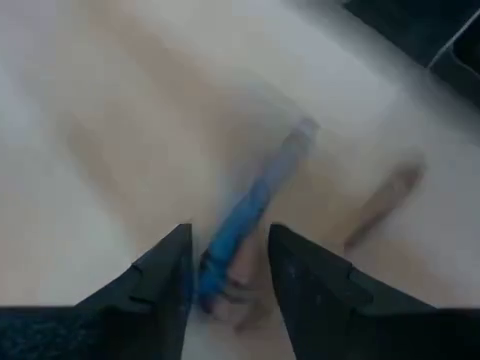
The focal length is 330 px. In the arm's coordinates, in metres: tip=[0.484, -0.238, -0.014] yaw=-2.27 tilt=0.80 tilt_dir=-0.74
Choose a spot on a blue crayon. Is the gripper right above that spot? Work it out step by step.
Blue crayon: pixel (252, 209)
Going straight down, the gripper lands at: (232, 239)
Gap right in the picture: about 0.005 m
Gap up in the picture: about 0.006 m
Picture right, in the arm's axes = (cos(yaw), sin(yaw)) = (cos(-2.27), sin(-2.27)) = (-0.644, -0.765)
Picture up, in the arm's axes = (-sin(yaw), cos(yaw)) = (0.765, -0.644)
Move = gap right * picture right + gap up * picture up = 0.005 * (-0.644, -0.765) + 0.006 * (0.765, -0.644) = (0.001, -0.008) m
Target = tip + move = (0.484, -0.238) + (0.001, -0.008) = (0.485, -0.246) m
Distance to move = sqrt(0.001^2 + (-0.008)^2) = 0.008 m
Lined up (within 0.02 m)? 0.008 < 0.02, so yes
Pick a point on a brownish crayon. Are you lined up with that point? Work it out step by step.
Brownish crayon: pixel (386, 203)
Going straight down, the gripper lands at: (232, 239)
Gap right in the picture: about 0.049 m
Gap up in the picture: about 0.009 m
Picture right, in the arm's axes = (cos(yaw), sin(yaw)) = (cos(-2.27), sin(-2.27)) = (-0.644, -0.765)
Picture up, in the arm's axes = (-sin(yaw), cos(yaw)) = (0.765, -0.644)
Move = gap right * picture right + gap up * picture up = 0.049 * (-0.644, -0.765) + 0.009 * (0.765, -0.644) = (-0.025, -0.043) m
Target = tip + move = (0.484, -0.238) + (-0.025, -0.043) = (0.459, -0.281) m
Distance to move = sqrt((-0.025)^2 + (-0.043)^2) = 0.050 m
Lined up (within 0.02 m)? 0.050 >= 0.02, so no
